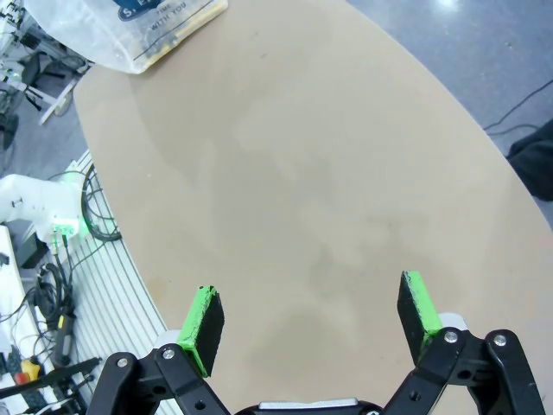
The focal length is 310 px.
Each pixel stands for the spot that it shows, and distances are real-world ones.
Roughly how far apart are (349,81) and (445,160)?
0.20 m

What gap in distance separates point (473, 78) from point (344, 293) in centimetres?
125.2

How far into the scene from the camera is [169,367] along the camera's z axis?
0.264ft

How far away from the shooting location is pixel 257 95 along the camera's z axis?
1.660 ft

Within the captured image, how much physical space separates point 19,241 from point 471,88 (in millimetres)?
1879

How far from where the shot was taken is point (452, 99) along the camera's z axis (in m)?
0.42

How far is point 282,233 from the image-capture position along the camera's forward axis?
1.524 ft

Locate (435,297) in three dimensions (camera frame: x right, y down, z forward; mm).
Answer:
(224, 118, 395)

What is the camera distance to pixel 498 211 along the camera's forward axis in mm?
385

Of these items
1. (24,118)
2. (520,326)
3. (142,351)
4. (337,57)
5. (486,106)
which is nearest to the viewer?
(520,326)

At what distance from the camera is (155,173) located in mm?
537

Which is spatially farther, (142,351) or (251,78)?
(142,351)

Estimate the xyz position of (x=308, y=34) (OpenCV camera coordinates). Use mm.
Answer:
(57, -324, 500)

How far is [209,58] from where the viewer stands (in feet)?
1.79

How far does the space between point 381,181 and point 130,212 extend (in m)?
0.44

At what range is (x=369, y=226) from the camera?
434 mm

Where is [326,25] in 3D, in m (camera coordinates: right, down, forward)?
(0.089, -0.342, 0.495)

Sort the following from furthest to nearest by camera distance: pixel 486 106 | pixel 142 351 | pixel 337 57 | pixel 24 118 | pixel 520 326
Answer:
pixel 24 118 > pixel 486 106 > pixel 142 351 > pixel 337 57 > pixel 520 326

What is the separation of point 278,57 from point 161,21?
9.70 inches

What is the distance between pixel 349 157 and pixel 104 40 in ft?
1.60

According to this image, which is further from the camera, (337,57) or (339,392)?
(337,57)

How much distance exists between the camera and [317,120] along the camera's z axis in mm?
474

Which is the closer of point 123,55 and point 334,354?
point 334,354
